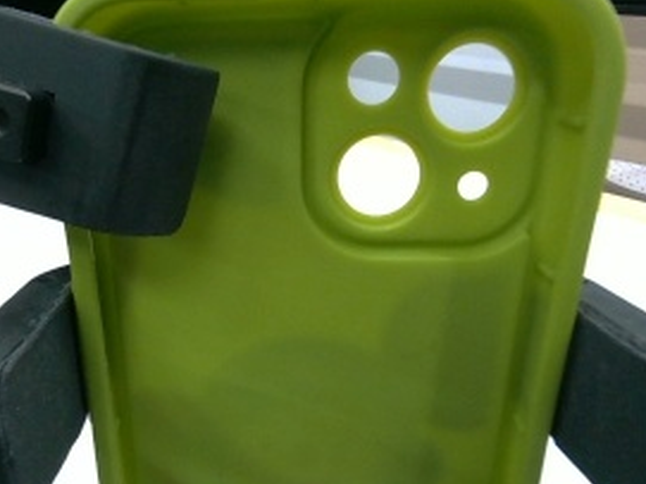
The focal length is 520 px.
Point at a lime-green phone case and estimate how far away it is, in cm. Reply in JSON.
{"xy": [325, 339], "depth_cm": 8.4}
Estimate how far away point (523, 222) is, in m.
0.078
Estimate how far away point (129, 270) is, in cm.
8.2
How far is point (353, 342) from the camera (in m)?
0.084
